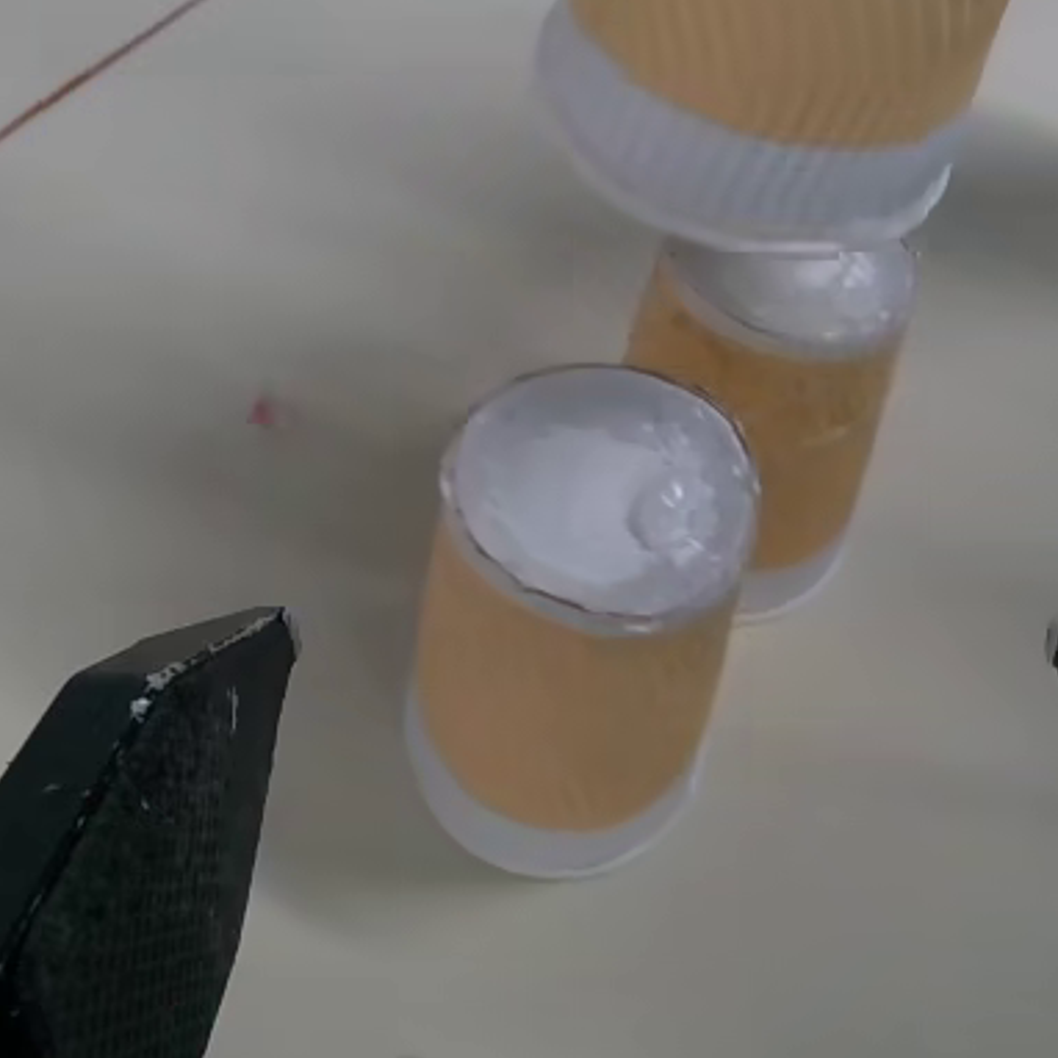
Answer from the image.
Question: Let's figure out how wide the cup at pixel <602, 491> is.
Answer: I'd estimate 5.2 cm.

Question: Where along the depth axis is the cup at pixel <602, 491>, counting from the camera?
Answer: Roughly 17.4 cm.

